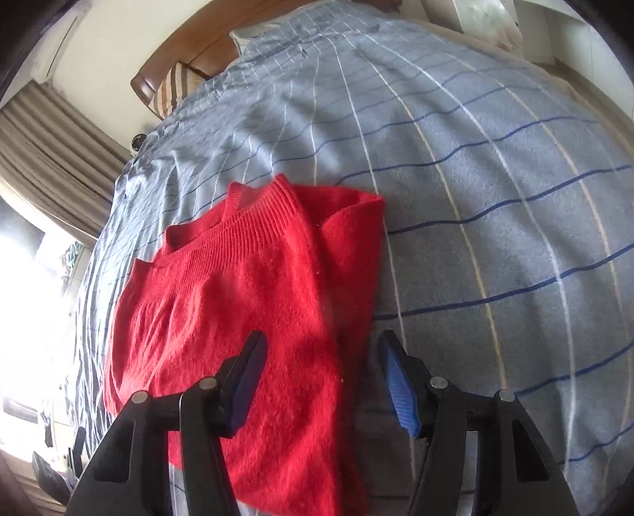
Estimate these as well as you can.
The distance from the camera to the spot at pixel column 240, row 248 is 183 millimeters.
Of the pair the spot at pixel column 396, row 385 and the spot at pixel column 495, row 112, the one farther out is the spot at pixel column 495, row 112.
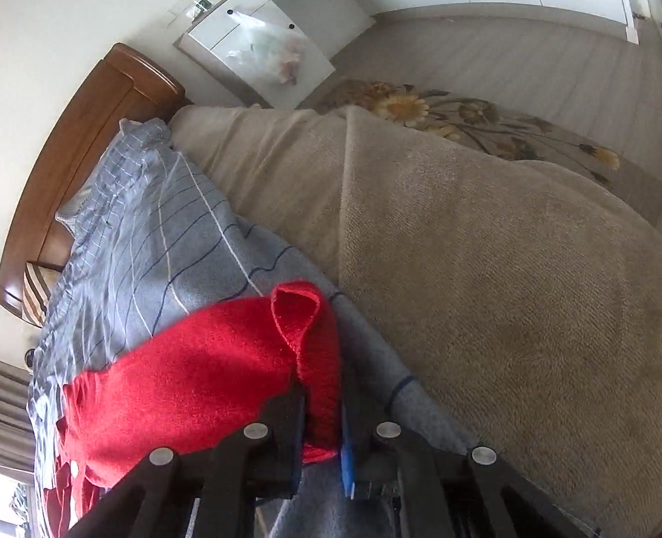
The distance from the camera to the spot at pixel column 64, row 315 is 895 millimeters.
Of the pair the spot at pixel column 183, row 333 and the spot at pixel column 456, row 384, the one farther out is the spot at pixel column 183, row 333.
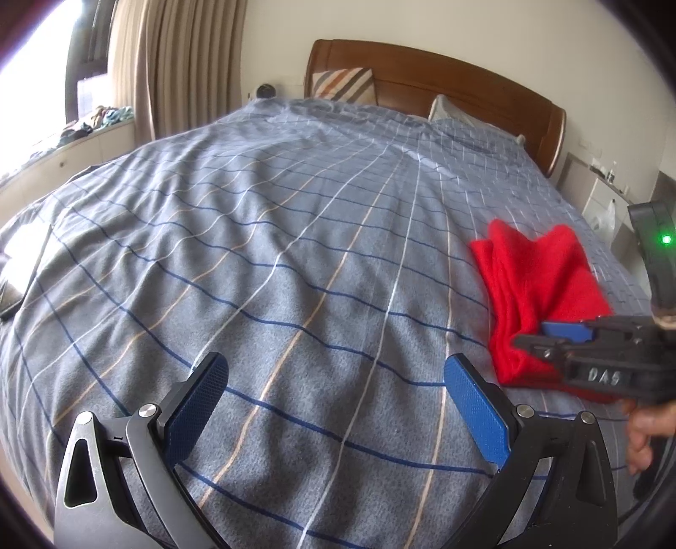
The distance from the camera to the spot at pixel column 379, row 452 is 107 millimeters.
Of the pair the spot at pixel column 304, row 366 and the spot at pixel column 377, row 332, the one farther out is the spot at pixel column 377, row 332.
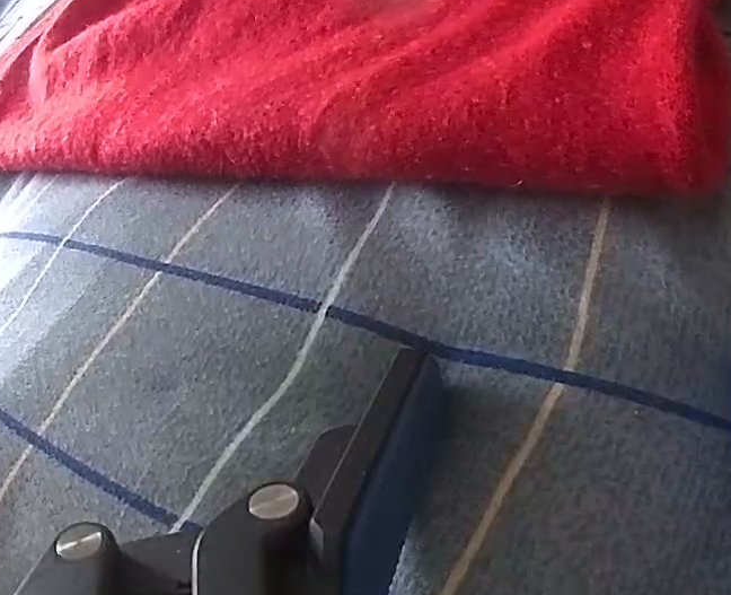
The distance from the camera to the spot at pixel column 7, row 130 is 258 millimeters.
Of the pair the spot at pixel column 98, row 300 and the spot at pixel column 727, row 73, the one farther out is the spot at pixel column 98, row 300.
